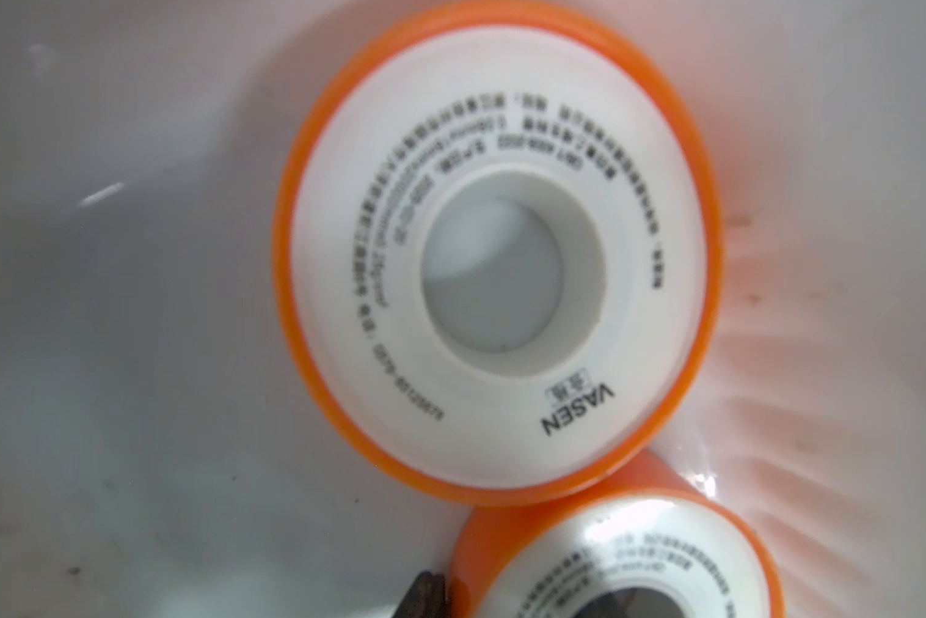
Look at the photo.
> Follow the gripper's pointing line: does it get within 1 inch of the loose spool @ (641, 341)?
no
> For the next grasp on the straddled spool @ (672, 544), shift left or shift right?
right
